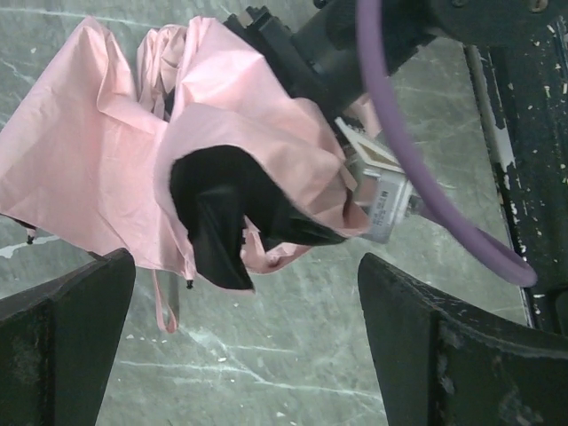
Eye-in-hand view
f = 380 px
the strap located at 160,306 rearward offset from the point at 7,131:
0.12 m
